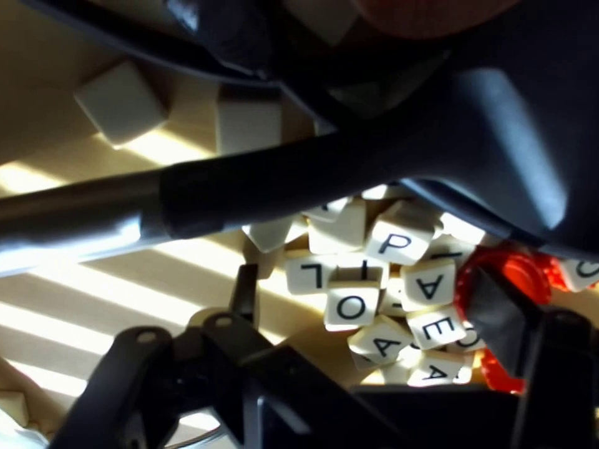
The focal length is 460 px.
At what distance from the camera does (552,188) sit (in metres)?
0.125

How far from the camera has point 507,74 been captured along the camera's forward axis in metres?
0.116

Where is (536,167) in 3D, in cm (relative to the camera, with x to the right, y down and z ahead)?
(6.2, -1.5, 12.4)

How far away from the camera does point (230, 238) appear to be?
0.507ft

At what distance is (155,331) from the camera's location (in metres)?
0.112

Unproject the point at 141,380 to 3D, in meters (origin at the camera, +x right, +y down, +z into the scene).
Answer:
(-0.033, 0.033, 0.095)

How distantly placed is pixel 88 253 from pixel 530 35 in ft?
0.384

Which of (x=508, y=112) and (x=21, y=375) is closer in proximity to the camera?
(x=508, y=112)

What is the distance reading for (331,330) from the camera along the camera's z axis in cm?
18.0

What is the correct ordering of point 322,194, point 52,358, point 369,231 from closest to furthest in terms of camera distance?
1. point 322,194
2. point 369,231
3. point 52,358

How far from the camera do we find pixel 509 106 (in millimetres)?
119

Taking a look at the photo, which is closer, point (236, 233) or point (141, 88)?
point (141, 88)

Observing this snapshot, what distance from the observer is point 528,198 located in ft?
0.422

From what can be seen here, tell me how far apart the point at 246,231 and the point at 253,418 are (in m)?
0.064

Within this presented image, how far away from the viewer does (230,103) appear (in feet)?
0.410

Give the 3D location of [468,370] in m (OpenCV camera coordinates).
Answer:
(0.072, 0.062, 0.197)

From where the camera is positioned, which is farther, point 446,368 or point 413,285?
point 446,368

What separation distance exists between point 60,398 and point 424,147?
0.176 meters

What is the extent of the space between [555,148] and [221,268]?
0.107 meters

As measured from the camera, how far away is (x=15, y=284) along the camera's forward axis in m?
0.155

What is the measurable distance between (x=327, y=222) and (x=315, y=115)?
0.137 feet

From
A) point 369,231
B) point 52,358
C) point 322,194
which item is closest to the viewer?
point 322,194

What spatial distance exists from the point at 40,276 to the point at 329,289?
0.100 metres
